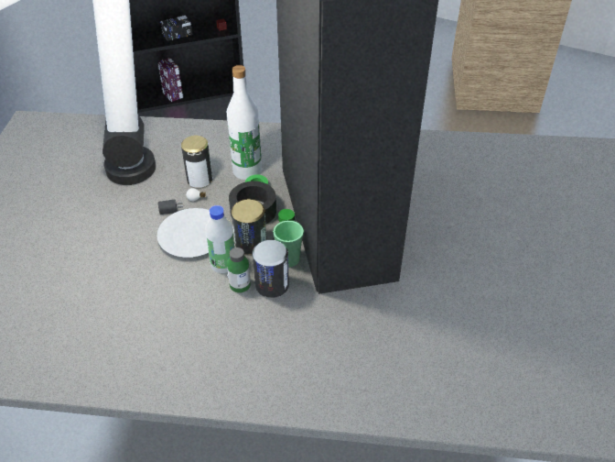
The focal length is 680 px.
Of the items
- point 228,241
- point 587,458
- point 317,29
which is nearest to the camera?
point 317,29

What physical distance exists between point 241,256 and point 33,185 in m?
0.673

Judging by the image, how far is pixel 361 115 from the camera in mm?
1163

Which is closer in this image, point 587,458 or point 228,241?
point 587,458

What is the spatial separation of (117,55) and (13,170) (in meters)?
0.508

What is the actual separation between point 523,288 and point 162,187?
0.894 meters

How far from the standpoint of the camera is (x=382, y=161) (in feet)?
4.089

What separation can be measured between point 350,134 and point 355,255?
12.31 inches

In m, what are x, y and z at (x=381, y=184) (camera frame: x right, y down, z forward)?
(0.138, -0.086, 1.286)

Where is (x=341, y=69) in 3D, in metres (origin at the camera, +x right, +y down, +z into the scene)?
(0.054, -0.257, 1.091)

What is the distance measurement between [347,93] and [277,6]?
1.345 ft

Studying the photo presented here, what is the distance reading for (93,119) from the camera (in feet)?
6.341

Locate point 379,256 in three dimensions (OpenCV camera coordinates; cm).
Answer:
(14.9, 5.2, 142.8)

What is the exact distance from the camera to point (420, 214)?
165.1cm

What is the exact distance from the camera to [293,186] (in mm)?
1603

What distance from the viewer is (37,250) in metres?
1.568

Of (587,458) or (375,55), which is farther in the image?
(587,458)

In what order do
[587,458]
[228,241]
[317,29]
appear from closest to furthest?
[317,29] < [587,458] < [228,241]

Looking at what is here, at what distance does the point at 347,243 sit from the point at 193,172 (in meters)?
0.500

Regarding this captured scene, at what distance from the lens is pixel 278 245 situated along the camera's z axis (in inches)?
56.15

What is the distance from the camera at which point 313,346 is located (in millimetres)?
1378

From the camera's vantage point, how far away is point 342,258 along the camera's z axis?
4.622ft
